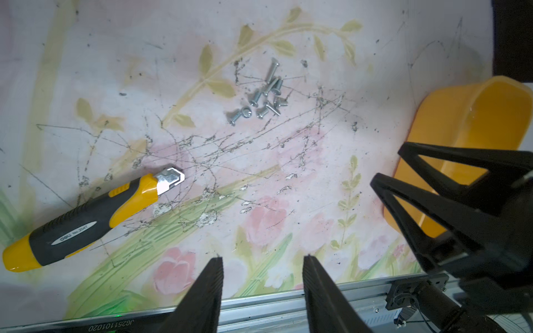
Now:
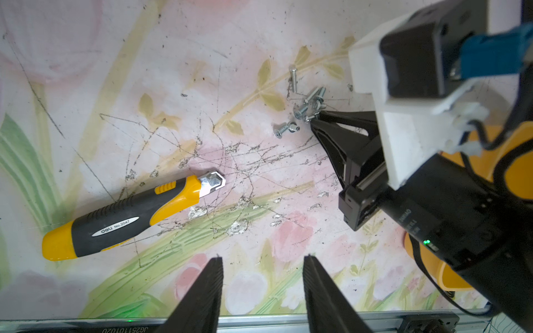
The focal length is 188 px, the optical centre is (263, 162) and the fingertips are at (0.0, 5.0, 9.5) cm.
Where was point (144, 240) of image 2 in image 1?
[112, 241]
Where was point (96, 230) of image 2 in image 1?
[55, 238]
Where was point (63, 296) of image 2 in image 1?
[43, 301]
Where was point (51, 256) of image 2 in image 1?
[15, 268]
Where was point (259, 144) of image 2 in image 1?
[214, 134]
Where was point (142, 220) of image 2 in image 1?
[101, 224]
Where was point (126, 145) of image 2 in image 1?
[72, 153]
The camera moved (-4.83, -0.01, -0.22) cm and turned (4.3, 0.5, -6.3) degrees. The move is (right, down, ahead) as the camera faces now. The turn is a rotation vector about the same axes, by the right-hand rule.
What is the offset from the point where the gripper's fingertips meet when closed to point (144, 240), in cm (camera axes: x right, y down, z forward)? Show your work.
In image 1: (112, 241)
Lens distortion: small
With the camera's turn undone = (112, 241) rotated by (-4.3, -0.5, 6.3) degrees = (95, 241)
Parallax in x = 95 - 144 = -49 px
Pixels from centre = 95 - 263 = -168 px
Depth = (focal length * move right - pixels from centre * move ahead) / parallax = (188 * (-4.83) - (-168) * (-0.22)) / (-49) = (-908.04 - 36.96) / (-49) = -945 / (-49) = 19.3 cm
Right of the camera: about -12.2 cm
Down from the camera: about 7.5 cm
From the fingertips = (right, down, depth) - fingertips = (-12.2, 7.5, 19.3) - (0.0, 5.0, 9.5) = (-12.2, 2.5, 9.8) cm
If I closed now, would that point be between the fingertips? no
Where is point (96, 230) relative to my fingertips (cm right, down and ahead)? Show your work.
In image 1: (55, 238)
Lens distortion: small
With the camera's turn undone = (55, 238) rotated by (-4.3, -0.5, 6.3) degrees = (37, 231)
Parallax in x = 37 - 96 = -59 px
Pixels from centre = 37 - 263 = -226 px
Depth = (focal length * move right - pixels from centre * move ahead) / parallax = (188 * (-4.83) - (-226) * (-0.22)) / (-59) = (-908.04 - 49.72) / (-59) = -957.76 / (-59) = 16.2 cm
Right of the camera: about -14.4 cm
Down from the camera: about 5.5 cm
From the fingertips = (right, down, depth) - fingertips = (-14.4, 5.5, 16.2) - (0.0, 5.0, 9.5) = (-14.4, 0.5, 6.7) cm
If I closed now, would that point be between the fingertips? no
